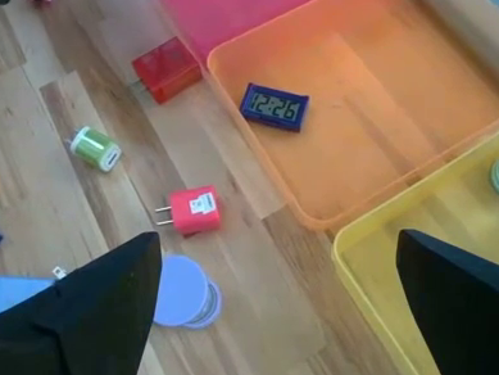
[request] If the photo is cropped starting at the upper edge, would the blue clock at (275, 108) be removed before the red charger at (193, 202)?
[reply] yes
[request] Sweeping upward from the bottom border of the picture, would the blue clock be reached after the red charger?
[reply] yes
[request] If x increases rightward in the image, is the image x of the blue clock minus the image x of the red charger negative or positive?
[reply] positive
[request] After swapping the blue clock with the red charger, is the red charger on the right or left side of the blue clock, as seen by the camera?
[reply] right
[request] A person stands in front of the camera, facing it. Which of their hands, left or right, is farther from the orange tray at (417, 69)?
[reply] right
